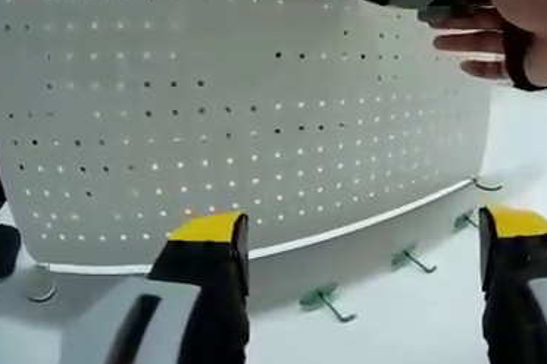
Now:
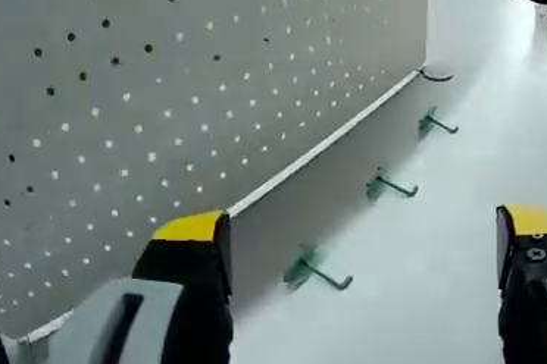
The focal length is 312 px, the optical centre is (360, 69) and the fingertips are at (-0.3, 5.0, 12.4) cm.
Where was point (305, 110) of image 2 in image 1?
[343, 193]
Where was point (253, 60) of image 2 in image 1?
[308, 141]
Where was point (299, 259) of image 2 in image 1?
[317, 290]
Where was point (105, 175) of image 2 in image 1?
[168, 185]
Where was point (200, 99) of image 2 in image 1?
[258, 158]
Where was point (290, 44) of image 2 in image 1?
[342, 135]
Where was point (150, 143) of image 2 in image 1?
[210, 177]
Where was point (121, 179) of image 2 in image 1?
[179, 193]
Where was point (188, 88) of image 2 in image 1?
[251, 148]
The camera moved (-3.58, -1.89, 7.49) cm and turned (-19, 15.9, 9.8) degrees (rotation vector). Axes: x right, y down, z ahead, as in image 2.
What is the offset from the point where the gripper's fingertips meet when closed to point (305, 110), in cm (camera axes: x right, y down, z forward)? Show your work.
Match in image 1: (343, 193)
Lens distortion: too large to triangulate
Depth by eye: about 32.0 cm
Right of the camera: about -5.8 cm
Down from the camera: about 4.4 cm
Offset = (right, down, depth) - fingertips = (-5.8, 4.4, 32.0) - (-0.3, 5.0, 12.4) = (-5.5, -0.6, 19.6) cm
Would the fingertips close on that exact spot? no
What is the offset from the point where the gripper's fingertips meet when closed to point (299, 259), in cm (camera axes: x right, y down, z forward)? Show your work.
Match in image 1: (317, 290)
Lens distortion: too large to triangulate
Depth by eye: about 20.8 cm
Right of the camera: about -4.8 cm
Down from the camera: about 15.0 cm
Offset = (right, down, depth) - fingertips = (-4.8, 15.0, 20.8) - (-0.3, 5.0, 12.4) = (-4.5, 10.0, 8.4) cm
Would the fingertips close on that exact spot? no
